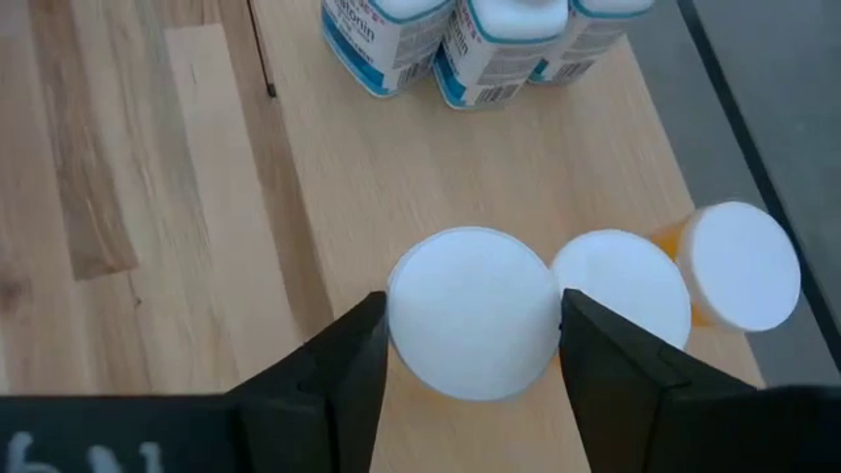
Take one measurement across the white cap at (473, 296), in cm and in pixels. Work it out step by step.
Actual size ≈ 4.2 cm
Opposite edges: (473, 227), (473, 400)
Size in the image = 400 − 227 = 173 px
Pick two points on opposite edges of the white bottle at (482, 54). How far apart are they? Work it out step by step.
Actual size ≈ 4.6 cm
Opposite edges: (438, 54), (544, 54)
Size in the image = 544 − 438 = 106 px
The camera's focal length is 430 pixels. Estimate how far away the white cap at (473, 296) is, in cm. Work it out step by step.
Distance from the camera = focal length × actual size ÷ size in the image = 430 × 4.2 ÷ 173 = 10.4 cm
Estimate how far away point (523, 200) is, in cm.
20.9
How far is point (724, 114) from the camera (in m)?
1.51
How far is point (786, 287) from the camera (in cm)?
14.9
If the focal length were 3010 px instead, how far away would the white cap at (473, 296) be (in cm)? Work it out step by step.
Distance from the camera = focal length × actual size ÷ size in the image = 3010 × 4.2 ÷ 173 = 73.1 cm
